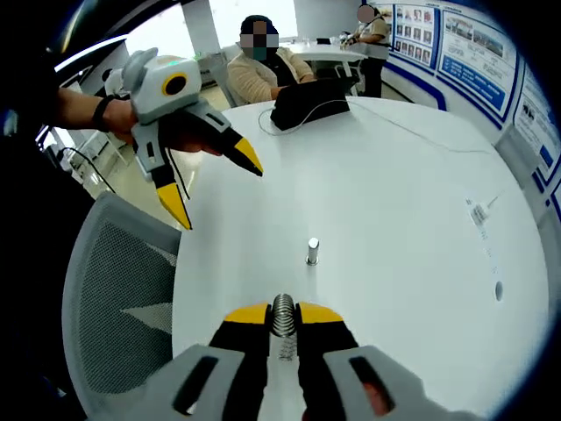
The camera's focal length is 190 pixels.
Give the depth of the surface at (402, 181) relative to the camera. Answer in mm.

Maybe 299 mm.

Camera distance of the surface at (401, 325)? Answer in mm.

Its depth is about 177 mm.

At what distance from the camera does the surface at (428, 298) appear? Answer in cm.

Roughly 18.6 cm from the viewpoint.

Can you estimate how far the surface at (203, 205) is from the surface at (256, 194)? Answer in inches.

I get 4.0 in.

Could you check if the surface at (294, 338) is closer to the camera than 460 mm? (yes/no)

yes

